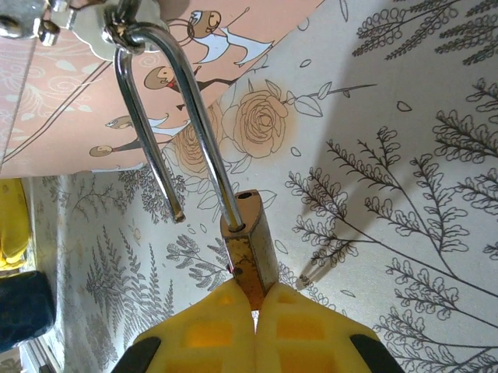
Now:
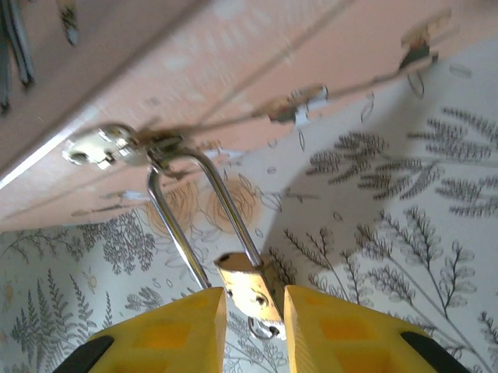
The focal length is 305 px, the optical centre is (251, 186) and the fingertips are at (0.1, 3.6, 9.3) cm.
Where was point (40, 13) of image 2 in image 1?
out of view
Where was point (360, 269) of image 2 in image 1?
[444, 180]
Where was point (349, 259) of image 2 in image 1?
[426, 168]
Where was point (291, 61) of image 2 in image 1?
out of view
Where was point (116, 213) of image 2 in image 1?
[144, 155]
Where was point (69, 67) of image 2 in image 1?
out of view
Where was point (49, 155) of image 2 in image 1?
out of view
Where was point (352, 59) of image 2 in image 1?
out of view
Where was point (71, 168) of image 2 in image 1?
[17, 53]
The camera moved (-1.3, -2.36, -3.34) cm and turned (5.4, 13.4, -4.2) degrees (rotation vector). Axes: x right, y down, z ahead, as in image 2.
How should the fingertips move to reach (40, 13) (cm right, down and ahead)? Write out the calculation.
Same point in image 1: out of view, so can't triangulate
Depth by eye ≈ 8.1 cm
Right of the camera = (x − centre x) × depth ÷ focal length = (40 − 251) × 8.1 ÷ 305 = -5.6 cm
Down from the camera = (y − centre y) × depth ÷ focal length = (13 − 186) × 8.1 ÷ 305 = -4.6 cm
From the fingertips = (right, down, depth) − fingertips = (-5.6, -4.6, 8.1) − (0.1, 3.6, 9.3) = (-5.7, -8.2, -1.2) cm
Between the fingers? no
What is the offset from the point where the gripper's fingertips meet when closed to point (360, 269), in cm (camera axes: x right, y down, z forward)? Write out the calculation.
Same point in image 1: (444, 180)
Lens distortion: small
With the camera's turn undone = (444, 180) rotated by (-5.4, -13.4, 4.2) degrees = (355, 218)
Parallax in y = 218 − 269 = -51 px
Pixels from centre = 218 − 186 = 32 px
Depth = (focal length × move down − pixels from centre × move ahead) ÷ parallax = (305 × (-2.36) − 32 × (-3.34)) ÷ (-51) = (-719.8 − (-106.88)) ÷ (-51) = -612.92 ÷ (-51) = 12.0 cm
Right of the camera = (x − centre x) × depth ÷ focal length = (360 − 251) × 12.0 ÷ 305 = 4.3 cm
Down from the camera = (y − centre y) × depth ÷ focal length = (269 − 186) × 12.0 ÷ 305 = 3.3 cm
From the fingertips = (right, down, depth) − fingertips = (4.3, 3.3, 12.0) − (0.1, 3.6, 9.3) = (4.2, -0.3, 2.7) cm
Between the fingers? no
